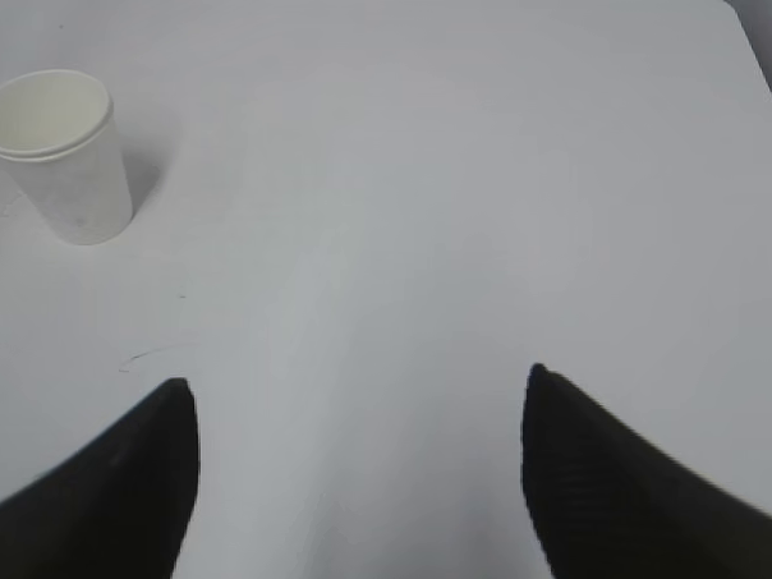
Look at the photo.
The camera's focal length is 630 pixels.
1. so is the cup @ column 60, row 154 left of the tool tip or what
yes
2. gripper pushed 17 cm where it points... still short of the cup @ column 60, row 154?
yes
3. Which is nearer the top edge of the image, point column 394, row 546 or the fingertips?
the fingertips
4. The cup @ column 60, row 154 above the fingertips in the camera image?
yes
